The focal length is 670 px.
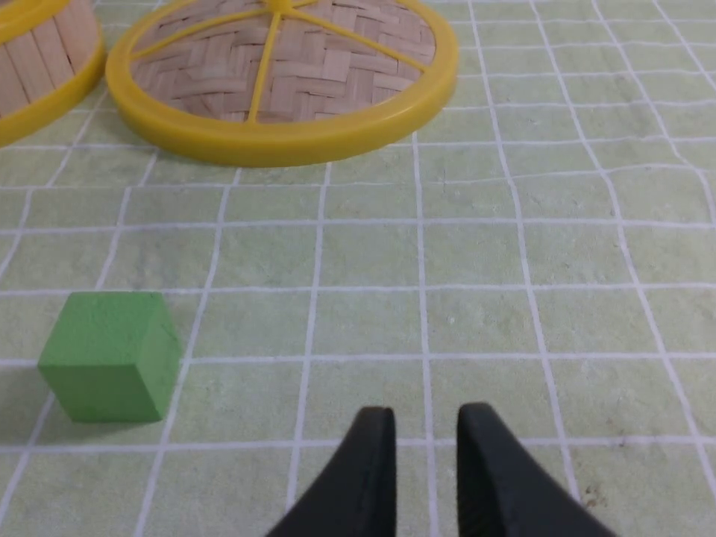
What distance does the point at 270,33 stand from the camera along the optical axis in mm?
414

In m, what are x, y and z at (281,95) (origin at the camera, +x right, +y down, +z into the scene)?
(-0.042, -0.097, 0.384)

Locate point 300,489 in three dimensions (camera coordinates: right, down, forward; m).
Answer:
(-0.019, 0.076, 0.232)

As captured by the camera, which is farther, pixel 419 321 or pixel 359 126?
pixel 359 126

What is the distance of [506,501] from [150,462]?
190 mm

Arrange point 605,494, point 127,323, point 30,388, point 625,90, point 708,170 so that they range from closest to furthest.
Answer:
point 605,494
point 127,323
point 30,388
point 708,170
point 625,90

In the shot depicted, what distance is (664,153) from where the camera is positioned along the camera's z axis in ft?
1.212

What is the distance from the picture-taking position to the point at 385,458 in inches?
3.76

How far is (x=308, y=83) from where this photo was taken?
38.9 centimetres

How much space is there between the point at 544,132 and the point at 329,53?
0.444 ft

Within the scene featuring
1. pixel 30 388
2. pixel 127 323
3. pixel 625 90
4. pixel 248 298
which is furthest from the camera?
pixel 625 90

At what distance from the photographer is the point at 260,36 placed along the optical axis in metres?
0.413

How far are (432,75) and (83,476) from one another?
0.288m

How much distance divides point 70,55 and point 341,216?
21.1 centimetres

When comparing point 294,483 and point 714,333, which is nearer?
point 294,483

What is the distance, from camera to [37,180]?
0.373m

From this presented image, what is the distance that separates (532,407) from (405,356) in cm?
5.4

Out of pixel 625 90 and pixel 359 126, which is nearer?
pixel 359 126

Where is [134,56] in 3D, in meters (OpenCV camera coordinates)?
(-0.138, -0.132, 0.433)

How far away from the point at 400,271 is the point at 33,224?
0.600ft

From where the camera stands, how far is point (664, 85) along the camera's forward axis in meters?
0.426

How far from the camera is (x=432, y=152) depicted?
379 millimetres

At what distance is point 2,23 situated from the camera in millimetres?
374
